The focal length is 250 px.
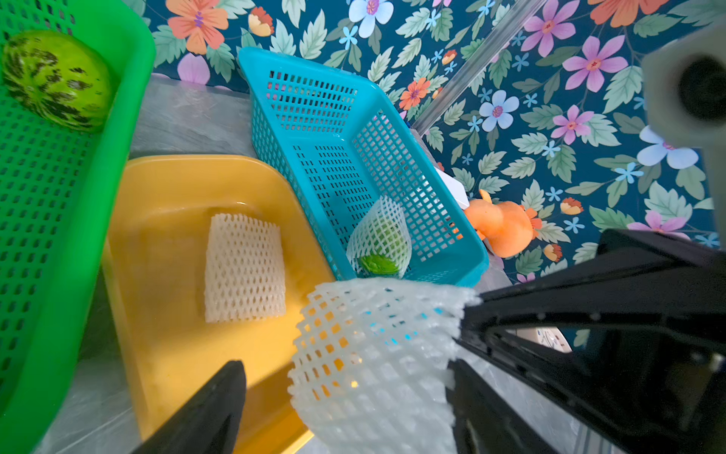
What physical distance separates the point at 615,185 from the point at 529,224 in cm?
16.0

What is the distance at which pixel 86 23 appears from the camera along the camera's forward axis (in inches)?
9.04

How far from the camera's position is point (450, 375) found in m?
0.089

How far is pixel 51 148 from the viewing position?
0.235m

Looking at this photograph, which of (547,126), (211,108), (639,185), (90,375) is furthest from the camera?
(547,126)

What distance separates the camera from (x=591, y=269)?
0.295ft

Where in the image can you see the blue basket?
(299, 64)

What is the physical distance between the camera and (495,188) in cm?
67.0

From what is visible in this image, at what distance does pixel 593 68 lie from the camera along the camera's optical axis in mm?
504

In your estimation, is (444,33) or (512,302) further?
(444,33)

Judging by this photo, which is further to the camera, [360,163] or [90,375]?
[360,163]

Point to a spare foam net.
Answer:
(244, 269)

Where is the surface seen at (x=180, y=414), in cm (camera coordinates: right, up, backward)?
(-4.5, -4.6, -6.7)

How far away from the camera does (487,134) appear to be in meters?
0.660

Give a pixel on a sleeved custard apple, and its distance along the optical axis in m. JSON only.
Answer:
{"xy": [379, 241], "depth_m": 0.306}

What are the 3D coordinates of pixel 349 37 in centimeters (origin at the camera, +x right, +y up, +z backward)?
(-0.3, 32.0, -45.2)

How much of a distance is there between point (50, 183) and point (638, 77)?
857 millimetres

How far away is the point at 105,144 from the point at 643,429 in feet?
0.981

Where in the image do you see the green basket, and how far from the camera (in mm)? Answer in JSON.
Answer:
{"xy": [133, 78], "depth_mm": 206}

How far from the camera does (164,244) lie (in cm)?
24.5

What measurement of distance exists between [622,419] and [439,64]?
68.0 centimetres
